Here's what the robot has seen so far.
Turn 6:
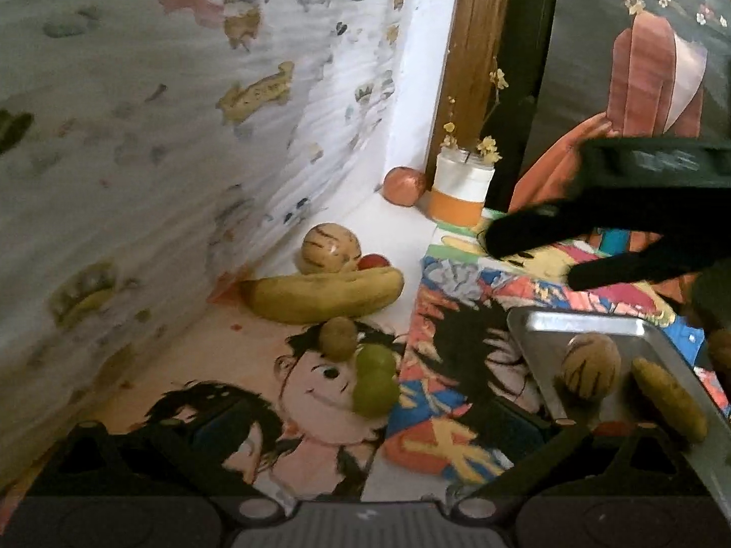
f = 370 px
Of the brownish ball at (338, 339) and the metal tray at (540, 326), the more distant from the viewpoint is the metal tray.
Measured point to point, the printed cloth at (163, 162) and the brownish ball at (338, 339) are 14.7 cm apart.
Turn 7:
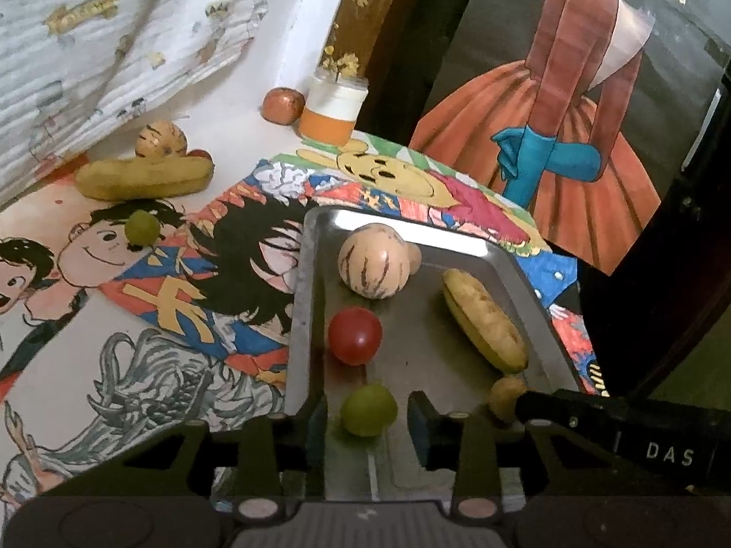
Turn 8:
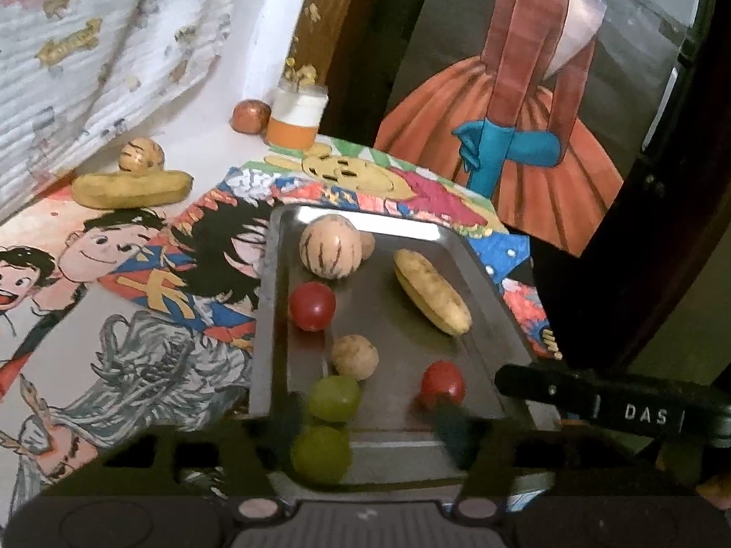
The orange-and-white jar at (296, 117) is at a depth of 48.4 cm.
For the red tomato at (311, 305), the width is 3.0 cm.
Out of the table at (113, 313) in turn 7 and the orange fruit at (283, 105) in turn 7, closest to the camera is the table.
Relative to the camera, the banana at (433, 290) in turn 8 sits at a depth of 27.0 cm.
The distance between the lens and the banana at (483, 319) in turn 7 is 23.3 cm.
